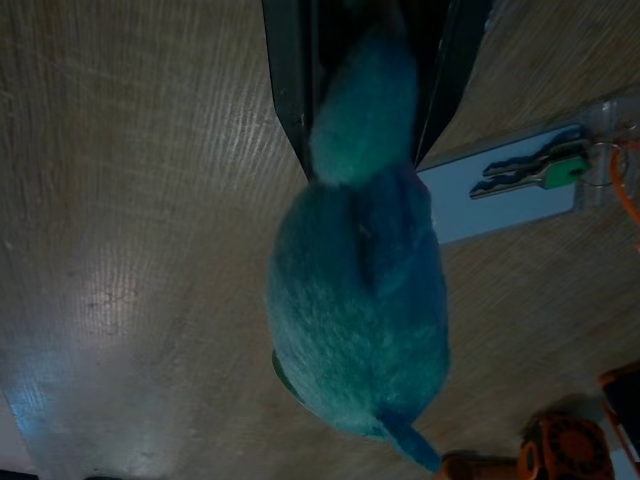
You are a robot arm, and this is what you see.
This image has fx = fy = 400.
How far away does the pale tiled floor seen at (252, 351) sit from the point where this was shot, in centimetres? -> Pale tiled floor not visible
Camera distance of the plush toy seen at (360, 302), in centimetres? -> 7
